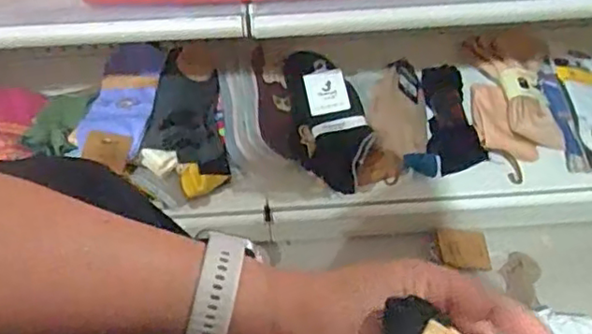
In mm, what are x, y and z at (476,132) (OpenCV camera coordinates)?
(254, -49, 872)

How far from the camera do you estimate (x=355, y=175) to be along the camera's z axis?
0.840 metres

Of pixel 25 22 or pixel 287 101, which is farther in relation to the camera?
pixel 287 101

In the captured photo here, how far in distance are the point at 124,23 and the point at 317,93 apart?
343 millimetres

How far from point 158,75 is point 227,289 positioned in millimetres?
616

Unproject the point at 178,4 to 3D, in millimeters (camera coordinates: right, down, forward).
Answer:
(-117, -162, 619)

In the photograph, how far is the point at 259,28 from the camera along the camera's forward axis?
624 mm

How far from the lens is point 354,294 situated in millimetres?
309

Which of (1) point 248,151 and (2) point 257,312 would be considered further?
(1) point 248,151

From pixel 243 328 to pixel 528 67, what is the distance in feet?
2.405

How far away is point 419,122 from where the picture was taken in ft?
2.799

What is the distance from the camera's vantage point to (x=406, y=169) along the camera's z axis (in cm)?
84.0

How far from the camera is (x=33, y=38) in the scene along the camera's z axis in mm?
626

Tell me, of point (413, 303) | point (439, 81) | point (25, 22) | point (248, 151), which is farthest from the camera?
point (439, 81)

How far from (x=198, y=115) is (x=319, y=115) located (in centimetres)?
16.9

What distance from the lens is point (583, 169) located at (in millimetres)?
842

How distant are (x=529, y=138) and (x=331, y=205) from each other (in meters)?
0.295

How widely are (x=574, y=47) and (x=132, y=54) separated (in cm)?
68.7

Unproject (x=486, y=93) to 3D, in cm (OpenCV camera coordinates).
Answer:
(27.5, -10.6, 89.3)

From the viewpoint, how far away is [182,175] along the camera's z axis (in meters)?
0.796

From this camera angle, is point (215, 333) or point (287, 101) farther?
point (287, 101)

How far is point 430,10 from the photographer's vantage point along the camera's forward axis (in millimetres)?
627

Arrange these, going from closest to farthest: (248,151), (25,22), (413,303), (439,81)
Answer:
(413,303) → (25,22) → (248,151) → (439,81)
